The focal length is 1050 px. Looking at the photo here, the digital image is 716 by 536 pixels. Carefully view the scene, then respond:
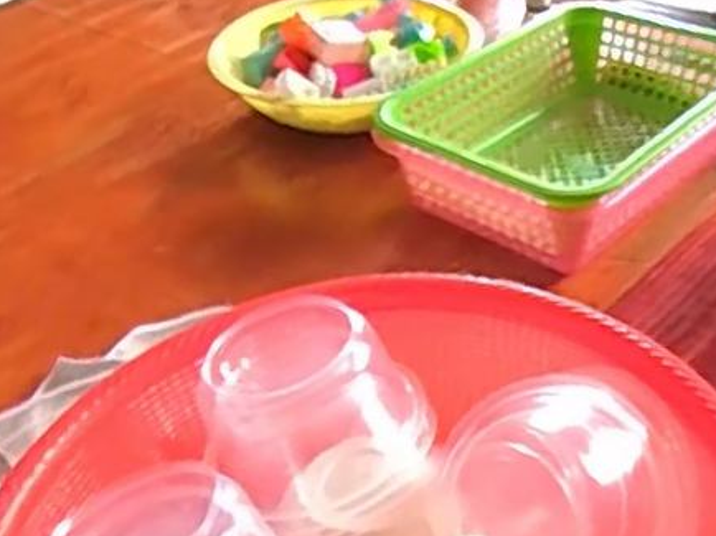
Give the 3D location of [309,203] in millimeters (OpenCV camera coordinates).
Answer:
(-41, -55, 906)

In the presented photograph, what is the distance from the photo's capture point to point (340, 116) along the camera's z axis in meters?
0.928

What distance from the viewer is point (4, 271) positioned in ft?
2.823

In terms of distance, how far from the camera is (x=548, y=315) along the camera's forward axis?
1.842ft

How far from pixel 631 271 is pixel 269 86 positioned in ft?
1.205

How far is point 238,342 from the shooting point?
54.7cm

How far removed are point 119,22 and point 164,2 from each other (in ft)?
0.193

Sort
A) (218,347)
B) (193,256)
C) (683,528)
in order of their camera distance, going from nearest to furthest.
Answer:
(683,528) < (218,347) < (193,256)

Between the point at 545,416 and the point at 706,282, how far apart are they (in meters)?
0.299

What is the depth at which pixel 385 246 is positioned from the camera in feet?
2.755

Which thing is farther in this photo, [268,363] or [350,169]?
[350,169]

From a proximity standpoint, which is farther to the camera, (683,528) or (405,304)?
(405,304)

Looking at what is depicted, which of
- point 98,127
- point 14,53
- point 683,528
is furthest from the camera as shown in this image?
point 14,53

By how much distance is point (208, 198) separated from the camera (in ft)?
3.042

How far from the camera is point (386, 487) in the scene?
52.0 cm

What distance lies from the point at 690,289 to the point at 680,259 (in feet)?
0.112

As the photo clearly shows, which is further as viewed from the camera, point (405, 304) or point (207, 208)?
point (207, 208)

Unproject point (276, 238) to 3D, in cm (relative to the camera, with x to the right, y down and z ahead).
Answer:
(-6.5, -2.5, 87.0)

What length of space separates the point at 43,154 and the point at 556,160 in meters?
0.480

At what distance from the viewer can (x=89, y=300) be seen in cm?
81.6

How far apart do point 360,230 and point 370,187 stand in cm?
6.1

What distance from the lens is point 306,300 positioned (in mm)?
552

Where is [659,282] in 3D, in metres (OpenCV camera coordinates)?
(0.224, 0.012, 0.766)
